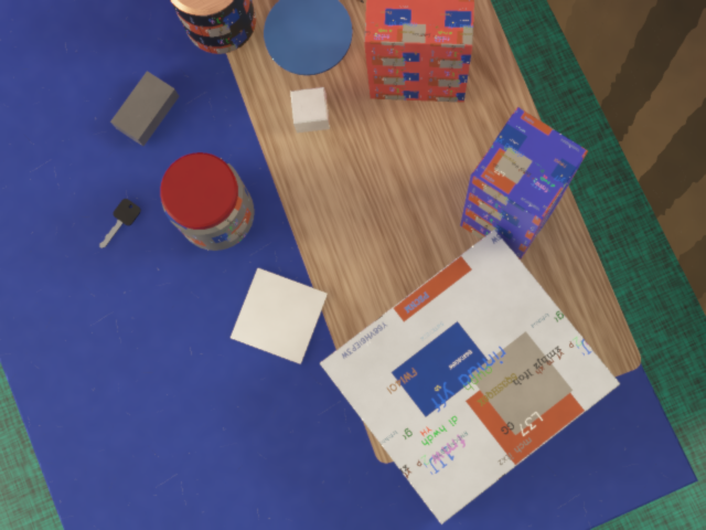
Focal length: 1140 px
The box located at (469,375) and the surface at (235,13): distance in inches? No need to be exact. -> 16
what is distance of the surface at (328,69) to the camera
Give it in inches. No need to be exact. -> 46
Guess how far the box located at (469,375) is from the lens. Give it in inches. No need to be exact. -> 40
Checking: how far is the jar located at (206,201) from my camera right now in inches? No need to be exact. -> 41
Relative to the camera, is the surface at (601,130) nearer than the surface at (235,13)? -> nope
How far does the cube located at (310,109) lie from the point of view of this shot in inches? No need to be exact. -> 44
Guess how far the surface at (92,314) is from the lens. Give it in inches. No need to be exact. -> 44
